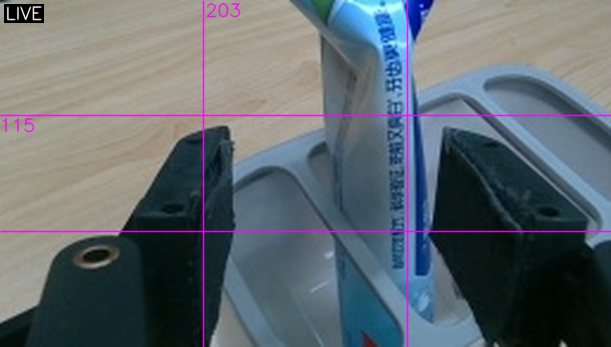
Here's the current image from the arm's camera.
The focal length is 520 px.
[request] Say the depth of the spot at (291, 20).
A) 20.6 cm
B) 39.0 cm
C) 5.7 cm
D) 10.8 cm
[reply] B
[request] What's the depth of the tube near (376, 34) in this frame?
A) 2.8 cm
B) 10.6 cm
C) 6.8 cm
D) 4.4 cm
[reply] B
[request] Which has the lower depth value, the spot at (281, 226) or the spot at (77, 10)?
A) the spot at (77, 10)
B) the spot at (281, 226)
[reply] B
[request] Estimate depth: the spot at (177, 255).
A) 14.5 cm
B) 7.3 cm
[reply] B
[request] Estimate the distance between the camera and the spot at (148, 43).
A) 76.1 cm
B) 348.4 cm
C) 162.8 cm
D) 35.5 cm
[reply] D
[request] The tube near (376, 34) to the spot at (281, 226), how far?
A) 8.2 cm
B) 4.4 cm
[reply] A
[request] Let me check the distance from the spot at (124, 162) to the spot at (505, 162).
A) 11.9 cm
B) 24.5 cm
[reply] B
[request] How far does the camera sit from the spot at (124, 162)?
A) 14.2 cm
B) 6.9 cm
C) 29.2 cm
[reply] C
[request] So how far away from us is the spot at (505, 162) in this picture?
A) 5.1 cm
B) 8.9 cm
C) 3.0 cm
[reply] B
